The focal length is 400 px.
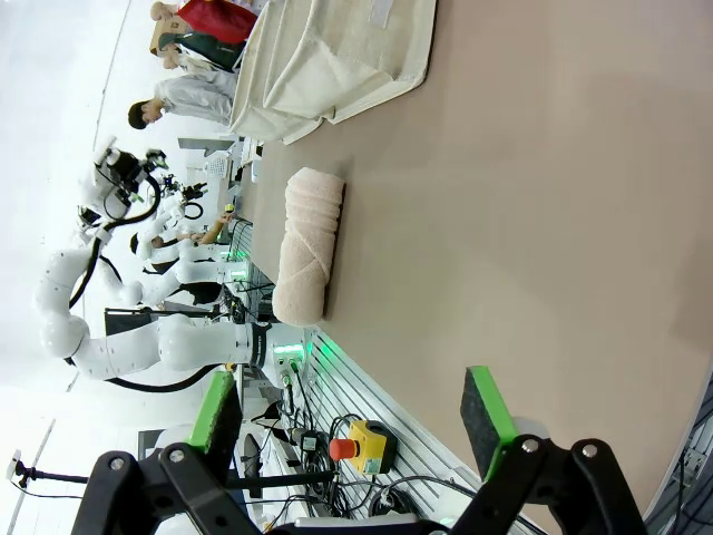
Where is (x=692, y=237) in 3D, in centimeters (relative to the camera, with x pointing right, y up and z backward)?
(16.6, 1.8, -15.0)

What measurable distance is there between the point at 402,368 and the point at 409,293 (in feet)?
0.243

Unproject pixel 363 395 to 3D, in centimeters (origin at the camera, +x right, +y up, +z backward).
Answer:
(1.2, -23.6, -77.3)

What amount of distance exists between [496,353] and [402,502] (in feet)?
1.489

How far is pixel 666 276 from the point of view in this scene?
0.164 m

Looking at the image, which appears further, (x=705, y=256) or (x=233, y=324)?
(x=233, y=324)

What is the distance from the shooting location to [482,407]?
0.395 feet

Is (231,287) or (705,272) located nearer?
(705,272)

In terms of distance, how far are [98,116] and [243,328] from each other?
201.24 inches

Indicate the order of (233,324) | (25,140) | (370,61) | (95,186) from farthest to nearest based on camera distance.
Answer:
1. (25,140)
2. (233,324)
3. (95,186)
4. (370,61)

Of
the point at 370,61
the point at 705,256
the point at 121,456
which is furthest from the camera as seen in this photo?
the point at 370,61

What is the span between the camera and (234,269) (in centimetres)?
231.2

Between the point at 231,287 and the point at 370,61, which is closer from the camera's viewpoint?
the point at 370,61

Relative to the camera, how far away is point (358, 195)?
0.511 metres

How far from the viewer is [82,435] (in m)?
3.434

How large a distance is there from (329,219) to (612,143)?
1.298 ft

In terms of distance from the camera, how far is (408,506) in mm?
587

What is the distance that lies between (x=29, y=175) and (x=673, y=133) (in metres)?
5.937

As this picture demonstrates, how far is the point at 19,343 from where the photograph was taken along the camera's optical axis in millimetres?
3976

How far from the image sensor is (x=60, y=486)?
238.2cm

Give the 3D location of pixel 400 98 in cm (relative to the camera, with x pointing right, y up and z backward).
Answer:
(4.9, 19.9, -42.5)

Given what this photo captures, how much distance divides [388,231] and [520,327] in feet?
0.684

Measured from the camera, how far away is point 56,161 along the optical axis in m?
4.089
